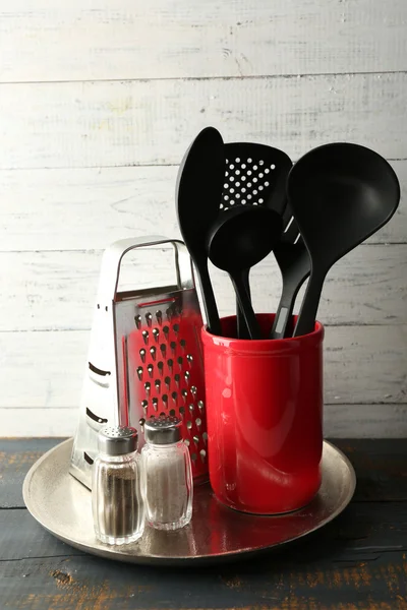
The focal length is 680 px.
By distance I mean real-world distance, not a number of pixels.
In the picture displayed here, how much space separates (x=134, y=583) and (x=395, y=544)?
0.28 m

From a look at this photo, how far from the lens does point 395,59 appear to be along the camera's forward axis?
37.8 inches

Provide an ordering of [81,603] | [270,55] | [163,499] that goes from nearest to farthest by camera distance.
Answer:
[81,603], [163,499], [270,55]

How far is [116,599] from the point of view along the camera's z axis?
2.10ft

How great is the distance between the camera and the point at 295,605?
0.62 m

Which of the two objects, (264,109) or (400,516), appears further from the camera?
(264,109)

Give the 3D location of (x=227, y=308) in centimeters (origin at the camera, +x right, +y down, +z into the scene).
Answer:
(4, 1, 104)

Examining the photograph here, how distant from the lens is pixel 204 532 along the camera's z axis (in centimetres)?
74

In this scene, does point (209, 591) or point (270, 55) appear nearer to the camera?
point (209, 591)

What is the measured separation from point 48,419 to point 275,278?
420mm

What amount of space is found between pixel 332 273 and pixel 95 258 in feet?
1.17

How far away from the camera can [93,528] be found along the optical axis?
754 mm

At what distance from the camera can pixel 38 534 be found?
0.77m

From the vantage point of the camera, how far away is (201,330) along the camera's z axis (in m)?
0.81

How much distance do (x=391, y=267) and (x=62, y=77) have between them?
55 centimetres

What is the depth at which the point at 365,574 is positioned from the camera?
667 millimetres

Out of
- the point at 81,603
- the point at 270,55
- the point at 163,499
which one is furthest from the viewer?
the point at 270,55

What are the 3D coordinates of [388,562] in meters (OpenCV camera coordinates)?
(0.19, 0.26, 0.69)

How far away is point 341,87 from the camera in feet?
3.18

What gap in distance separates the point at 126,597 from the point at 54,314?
51 centimetres

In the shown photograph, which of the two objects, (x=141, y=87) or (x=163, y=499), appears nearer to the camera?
(x=163, y=499)

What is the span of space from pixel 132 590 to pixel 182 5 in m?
0.76

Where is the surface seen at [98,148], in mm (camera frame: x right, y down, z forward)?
(-154, -228, 997)
